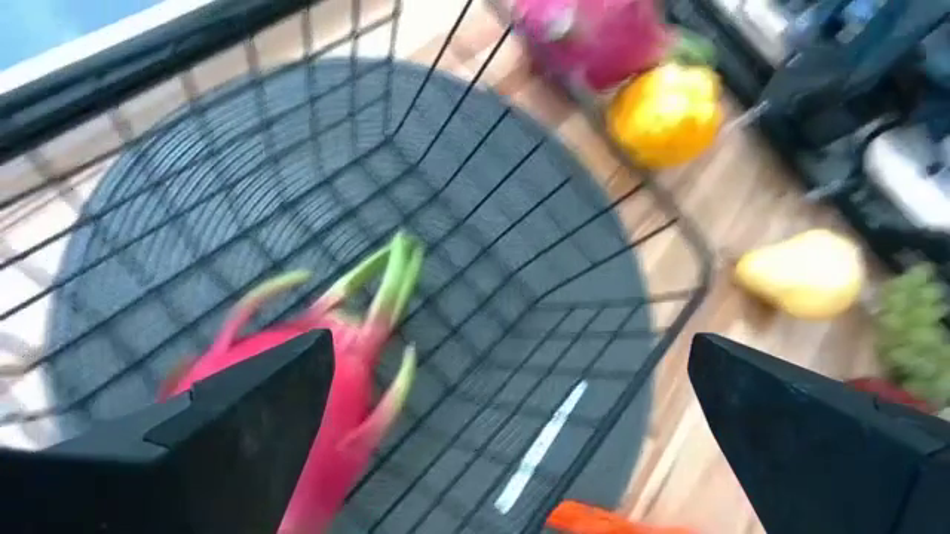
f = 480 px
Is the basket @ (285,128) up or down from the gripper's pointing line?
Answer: up
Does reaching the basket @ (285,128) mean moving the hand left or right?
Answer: left
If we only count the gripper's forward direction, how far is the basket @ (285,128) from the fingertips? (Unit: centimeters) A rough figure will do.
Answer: 23 cm
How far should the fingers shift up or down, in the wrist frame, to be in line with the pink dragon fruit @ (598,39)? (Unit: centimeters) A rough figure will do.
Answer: 10 cm up
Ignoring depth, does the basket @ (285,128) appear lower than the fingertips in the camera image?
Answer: no
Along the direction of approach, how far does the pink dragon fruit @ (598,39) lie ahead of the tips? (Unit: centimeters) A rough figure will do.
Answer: 29 cm
